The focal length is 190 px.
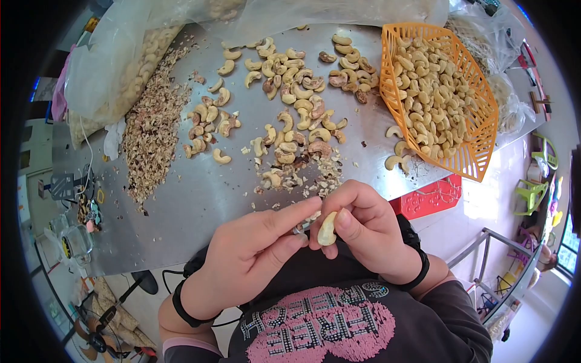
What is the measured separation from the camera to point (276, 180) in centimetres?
22.2

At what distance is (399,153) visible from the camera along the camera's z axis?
0.23 metres

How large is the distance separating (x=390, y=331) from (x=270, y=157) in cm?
24.7

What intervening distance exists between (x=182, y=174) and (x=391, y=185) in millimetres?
297

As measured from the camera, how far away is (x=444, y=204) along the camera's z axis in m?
0.48

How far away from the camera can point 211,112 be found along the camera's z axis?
20.4 cm

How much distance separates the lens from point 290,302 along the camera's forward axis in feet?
0.69

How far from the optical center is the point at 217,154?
213 mm

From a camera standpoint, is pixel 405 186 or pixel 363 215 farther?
pixel 405 186

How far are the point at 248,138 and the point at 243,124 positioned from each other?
0.067 feet

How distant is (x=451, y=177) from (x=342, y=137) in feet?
1.60

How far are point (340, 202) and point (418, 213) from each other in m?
0.47

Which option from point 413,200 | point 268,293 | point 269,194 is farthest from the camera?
point 413,200

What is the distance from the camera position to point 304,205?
13.7 centimetres

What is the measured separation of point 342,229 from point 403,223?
154 millimetres

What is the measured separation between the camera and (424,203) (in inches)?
18.62

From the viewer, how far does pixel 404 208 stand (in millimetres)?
475

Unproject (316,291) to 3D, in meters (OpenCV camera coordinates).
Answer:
(0.019, 0.135, 0.227)

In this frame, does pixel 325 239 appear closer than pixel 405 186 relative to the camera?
Yes

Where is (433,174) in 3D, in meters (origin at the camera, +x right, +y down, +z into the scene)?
(0.205, -0.027, 0.237)

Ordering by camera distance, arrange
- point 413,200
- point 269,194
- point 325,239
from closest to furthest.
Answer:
point 325,239 → point 269,194 → point 413,200

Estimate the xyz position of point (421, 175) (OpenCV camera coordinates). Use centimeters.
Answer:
(17.9, -2.5, 23.6)
